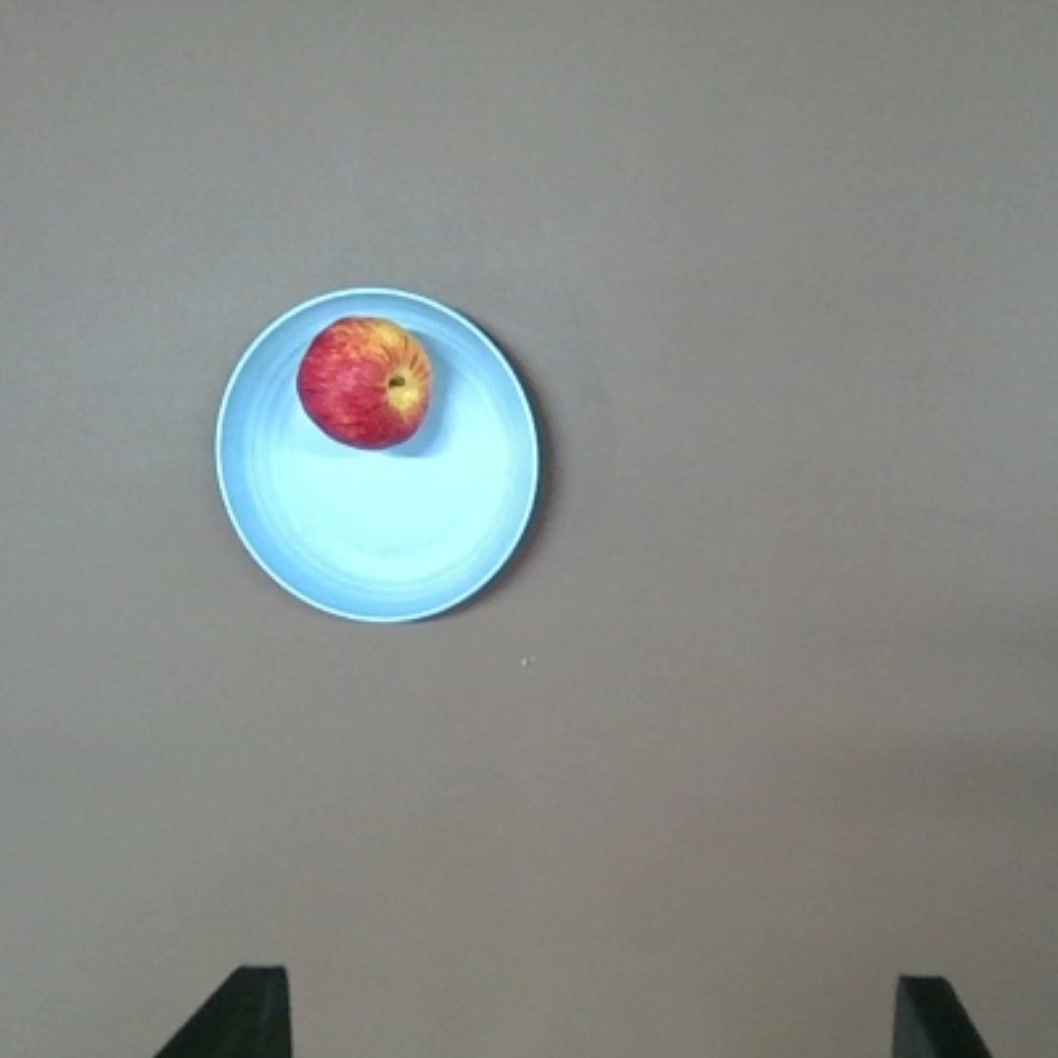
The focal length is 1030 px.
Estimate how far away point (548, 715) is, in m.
0.660
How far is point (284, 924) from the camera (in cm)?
69.3
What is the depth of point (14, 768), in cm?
68.6
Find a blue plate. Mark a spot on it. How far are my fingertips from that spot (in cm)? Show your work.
Where the fingertips would meet: at (594, 1033), depth ≈ 16.4 cm
Blue plate: at (429, 517), depth ≈ 63.8 cm
Forward = object depth - fingertip depth = 63.8 - 16.4 = 47.4 cm
Right of the fingertips ≈ -13.2 cm
Down from the fingertips ≈ -14.2 cm
Straight-line distance = √(forward² + right² + down²) = √(47.4² + (-13.2)² + (-14.2)²) = 51.2 cm
